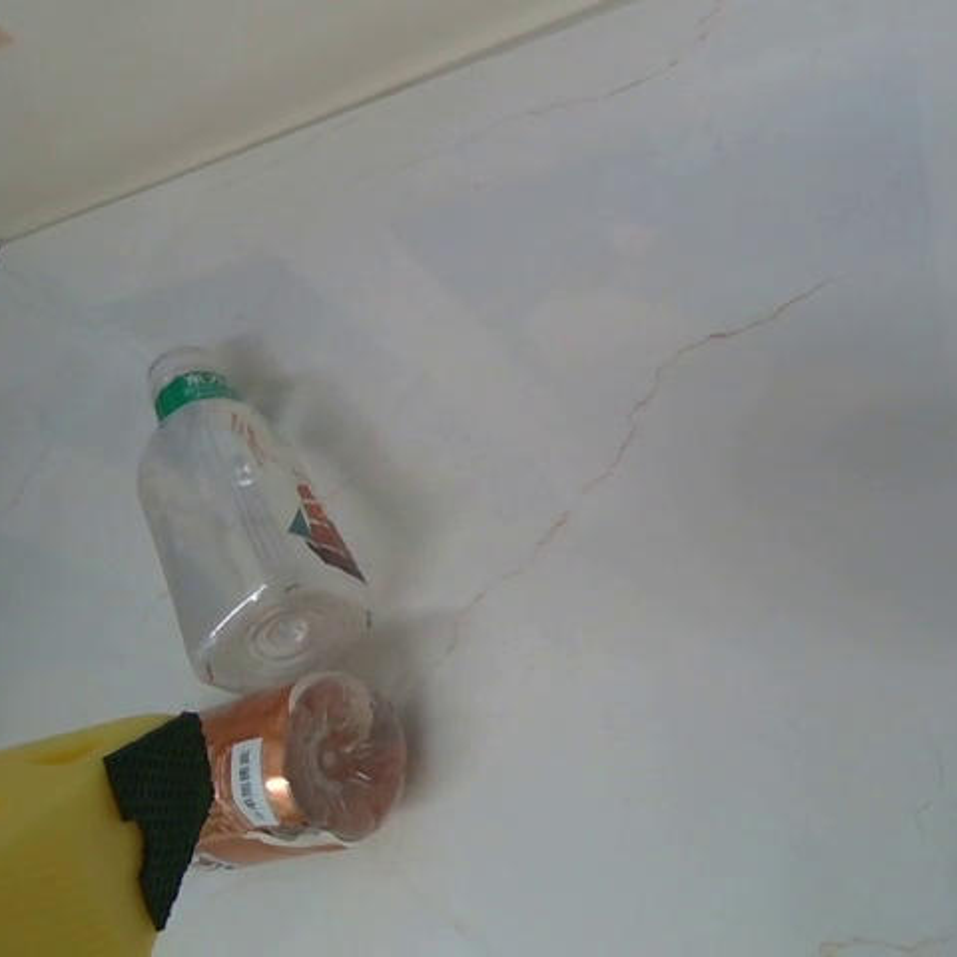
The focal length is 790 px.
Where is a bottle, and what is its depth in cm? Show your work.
Location: (306, 752)
Edge pixels: (281, 688), (309, 851)
Apparent size = √((309 - 281)² + (851 - 688)²) = 165 px
Physical size ≈ 5.4 cm
Distance from the camera = focal length · physical size / apparent size = 790 · 5.4 / 165 = 25.9 cm
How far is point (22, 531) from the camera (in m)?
0.481
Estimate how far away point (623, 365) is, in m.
0.327
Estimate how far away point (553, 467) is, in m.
0.321
